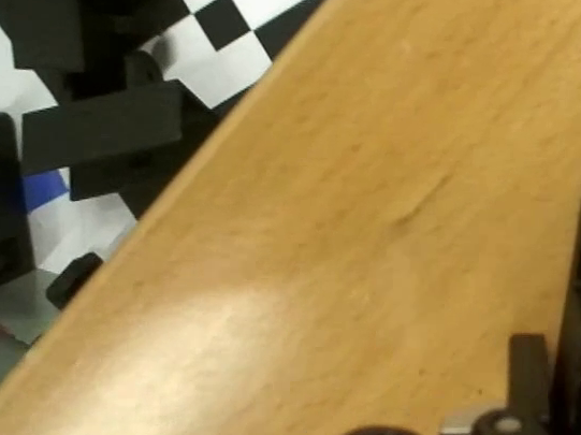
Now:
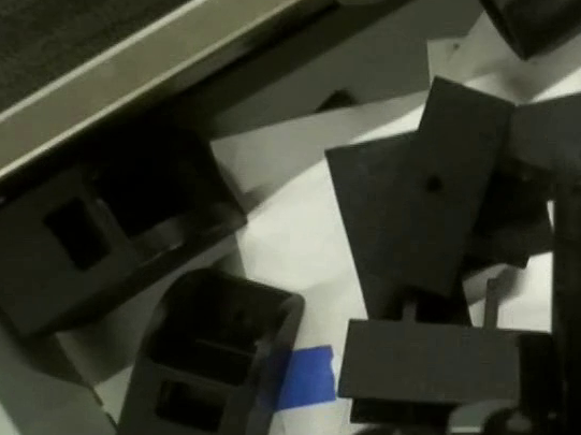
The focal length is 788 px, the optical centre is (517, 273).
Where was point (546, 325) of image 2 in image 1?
[207, 79]
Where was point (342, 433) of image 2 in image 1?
[85, 215]
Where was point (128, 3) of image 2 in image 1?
out of view
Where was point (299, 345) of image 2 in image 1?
[23, 154]
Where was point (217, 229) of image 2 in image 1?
out of view
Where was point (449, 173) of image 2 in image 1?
out of view
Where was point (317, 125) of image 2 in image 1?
out of view
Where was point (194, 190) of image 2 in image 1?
out of view
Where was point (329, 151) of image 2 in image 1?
out of view
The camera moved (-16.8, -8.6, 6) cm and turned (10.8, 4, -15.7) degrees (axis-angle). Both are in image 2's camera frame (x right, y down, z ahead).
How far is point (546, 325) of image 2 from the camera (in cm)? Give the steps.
In image 1: (207, 79)
Lens distortion: small
With the camera's turn undone = (207, 79) rotated by (-10.8, -4, 15.7) degrees = (200, 144)
Shift in x = 200 - 546 = -346 px
Pixels from centre = 200 - 517 = -317 px
Depth = (focal length * move right - pixels from centre * move ahead) / shift = (788 * (-16.8) - (-317) * 6) / (-346) = (-13238.4 - (-1902)) / (-346) = -11336.4 / (-346) = 32.8 cm
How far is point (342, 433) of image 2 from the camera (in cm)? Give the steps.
In image 1: (85, 215)
Lens distortion: small
With the camera's turn undone = (85, 215) rotated by (-10.8, -4, 15.7) degrees = (29, 236)
Shift in x = 29 - 342 = -313 px
Pixels from centre = 29 - 517 = -488 px
Depth = (focal length * move right - pixels from centre * move ahead) / shift = (788 * (-16.8) - (-488) * 6) / (-313) = (-13238.4 - (-2928)) / (-313) = -10310.4 / (-313) = 32.9 cm
